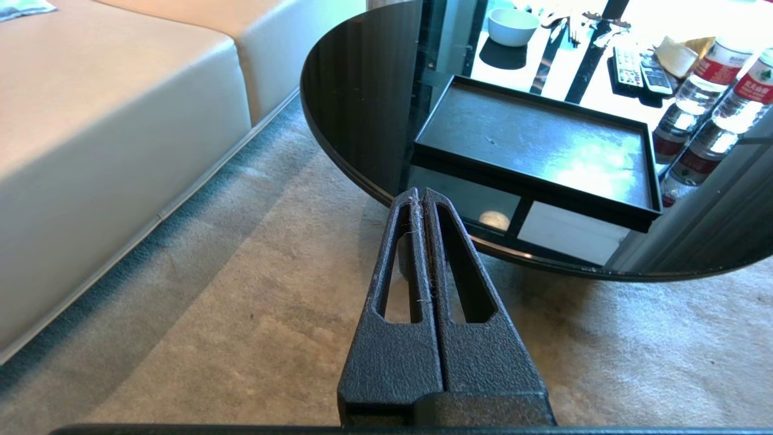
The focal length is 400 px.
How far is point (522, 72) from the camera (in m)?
0.824
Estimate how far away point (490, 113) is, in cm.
68.7
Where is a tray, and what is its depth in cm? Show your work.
Position in the image: (559, 153)
Endpoints: (429, 114), (657, 181)
Size in the image = √((657 - 429)² + (181 - 114)²) = 238 px
True size ≈ 36.2 cm
Depth = focal length × true size / size in the image = 400 × 36.2 / 238 = 60.8 cm
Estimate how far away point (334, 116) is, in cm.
64.7
